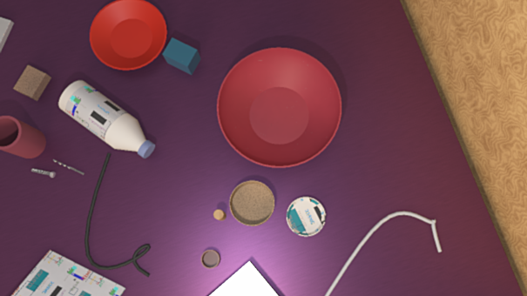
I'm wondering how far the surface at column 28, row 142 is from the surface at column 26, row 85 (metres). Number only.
0.12

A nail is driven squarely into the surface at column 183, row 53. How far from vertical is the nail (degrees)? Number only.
0

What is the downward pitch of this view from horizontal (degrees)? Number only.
78

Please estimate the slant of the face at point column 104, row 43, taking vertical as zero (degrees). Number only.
57

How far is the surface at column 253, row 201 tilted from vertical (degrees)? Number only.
90

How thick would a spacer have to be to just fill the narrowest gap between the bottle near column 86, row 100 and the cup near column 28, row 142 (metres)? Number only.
0.06

